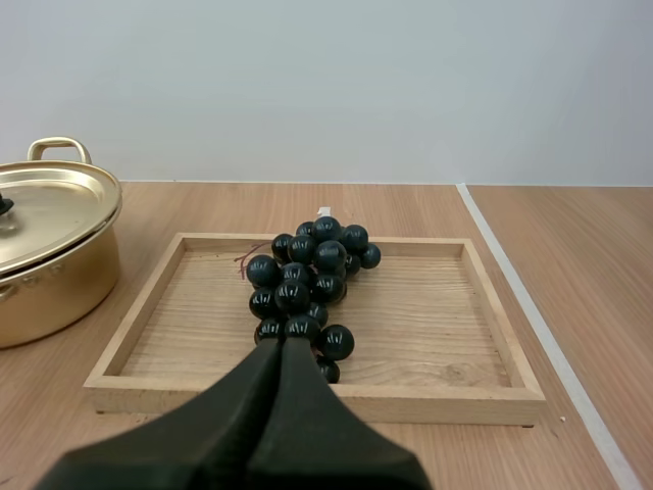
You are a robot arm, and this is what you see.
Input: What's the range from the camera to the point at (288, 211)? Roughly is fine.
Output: About 0.43 m.
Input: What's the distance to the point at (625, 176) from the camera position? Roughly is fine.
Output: About 0.48 m.
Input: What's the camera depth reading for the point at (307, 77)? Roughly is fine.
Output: About 0.42 m.
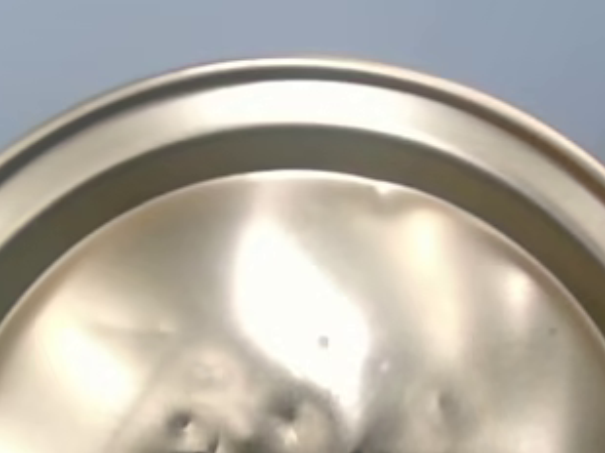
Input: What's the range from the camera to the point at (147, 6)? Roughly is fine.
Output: About 0.33 m.
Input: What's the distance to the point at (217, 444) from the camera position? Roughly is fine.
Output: About 0.14 m.
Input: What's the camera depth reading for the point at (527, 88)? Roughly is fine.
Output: About 0.41 m.
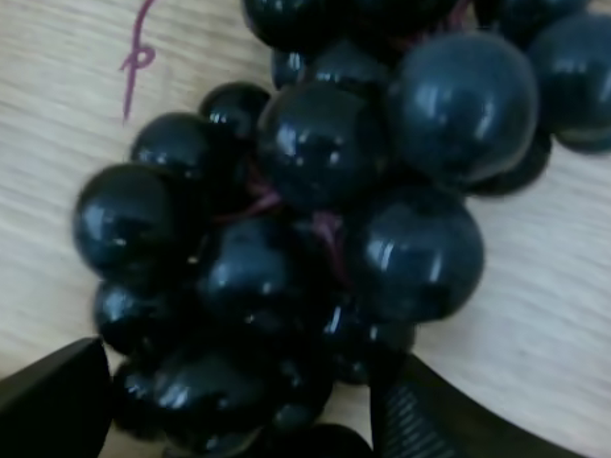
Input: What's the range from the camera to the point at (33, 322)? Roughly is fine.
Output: About 0.14 m.
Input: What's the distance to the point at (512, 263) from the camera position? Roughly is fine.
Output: About 0.13 m.
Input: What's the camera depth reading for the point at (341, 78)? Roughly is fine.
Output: About 0.09 m.
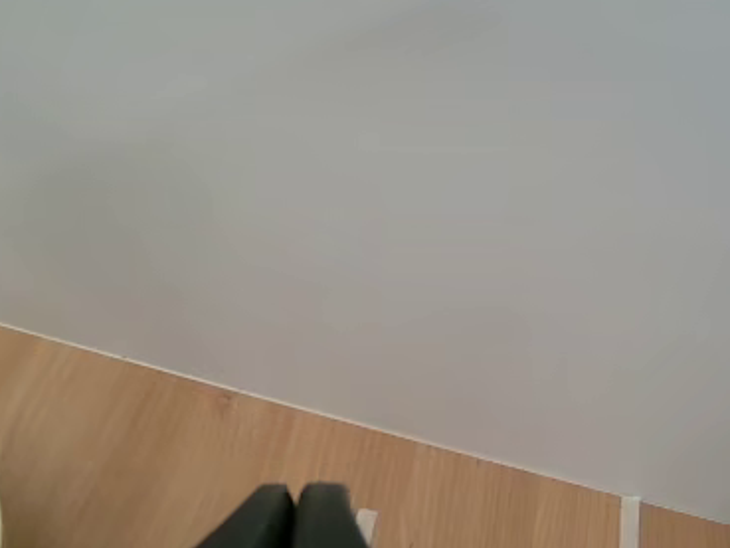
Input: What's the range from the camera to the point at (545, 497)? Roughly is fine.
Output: About 0.49 m.
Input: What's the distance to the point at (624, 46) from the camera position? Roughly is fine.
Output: About 0.29 m.
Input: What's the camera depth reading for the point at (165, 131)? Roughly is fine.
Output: About 0.38 m.
